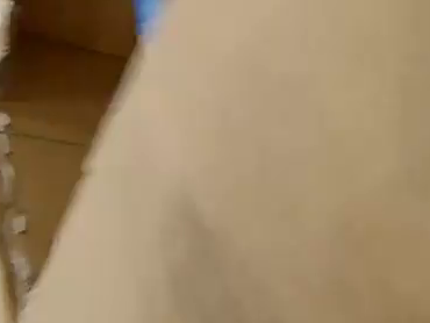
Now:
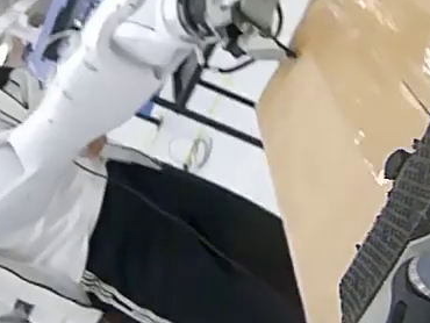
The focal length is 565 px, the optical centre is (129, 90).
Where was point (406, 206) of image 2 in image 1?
moved
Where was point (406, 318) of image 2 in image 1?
on the gripper
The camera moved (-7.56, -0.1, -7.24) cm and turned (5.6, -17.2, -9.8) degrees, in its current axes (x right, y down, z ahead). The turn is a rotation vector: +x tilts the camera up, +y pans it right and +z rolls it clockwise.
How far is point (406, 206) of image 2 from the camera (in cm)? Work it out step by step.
Same point in image 1: it moved, so can't triangulate
Depth ≈ 9.1 cm
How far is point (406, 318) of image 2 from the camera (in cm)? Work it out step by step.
Same point in image 1: it moves with the camera, so can't triangulate
Depth ≈ 7.0 cm
